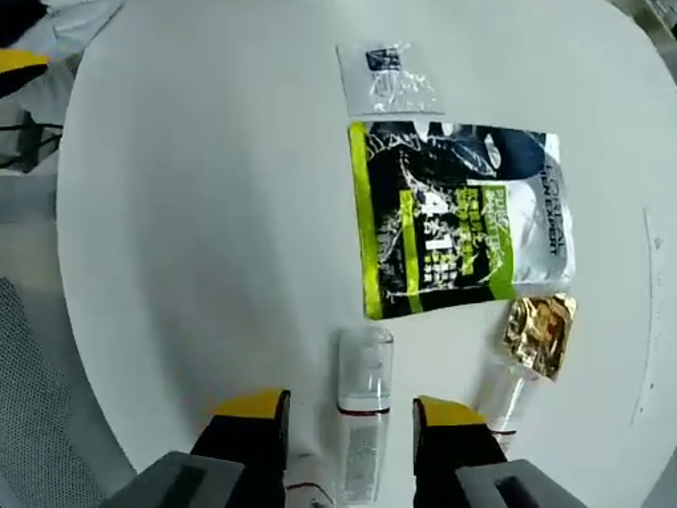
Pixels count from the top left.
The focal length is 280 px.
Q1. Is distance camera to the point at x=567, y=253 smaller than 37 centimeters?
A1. yes

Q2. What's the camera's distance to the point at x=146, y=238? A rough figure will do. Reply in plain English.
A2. The camera is separated from the point at x=146, y=238 by 16 centimeters.

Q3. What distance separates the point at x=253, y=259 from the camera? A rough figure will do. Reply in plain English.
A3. Looking through the camera, the point at x=253, y=259 is about 16 centimeters away.

